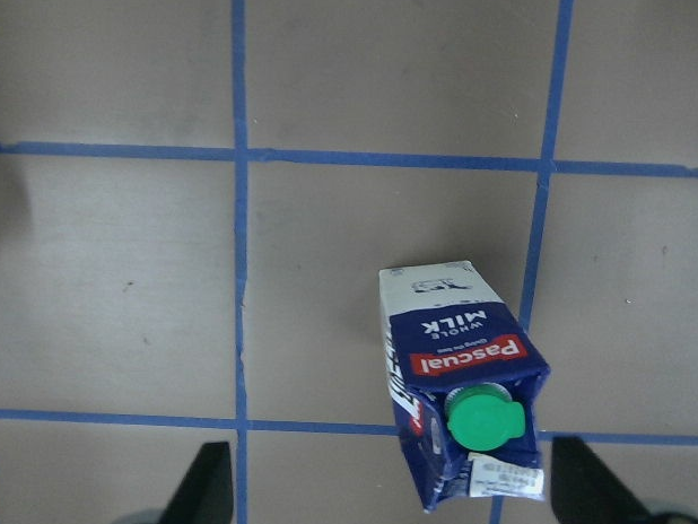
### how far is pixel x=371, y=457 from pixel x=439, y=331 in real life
The distance separating pixel x=439, y=331 and pixel x=371, y=457 is roughly 0.228 meters.

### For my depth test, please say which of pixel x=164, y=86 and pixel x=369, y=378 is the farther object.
Between pixel x=164, y=86 and pixel x=369, y=378, the greater distance from the camera belongs to pixel x=369, y=378.

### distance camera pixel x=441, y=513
Pixel x=441, y=513 has a depth from the camera of 0.494 meters.

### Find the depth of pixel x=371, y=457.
The camera's distance to pixel x=371, y=457 comes out to 0.478 meters.

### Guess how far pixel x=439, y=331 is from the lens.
Pixel x=439, y=331 sits 0.300 meters from the camera.

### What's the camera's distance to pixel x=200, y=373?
From the viewpoint of this photo, pixel x=200, y=373 is 0.458 meters away.

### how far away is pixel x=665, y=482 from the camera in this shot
In this image, the depth of pixel x=665, y=482 is roughly 0.480 meters.

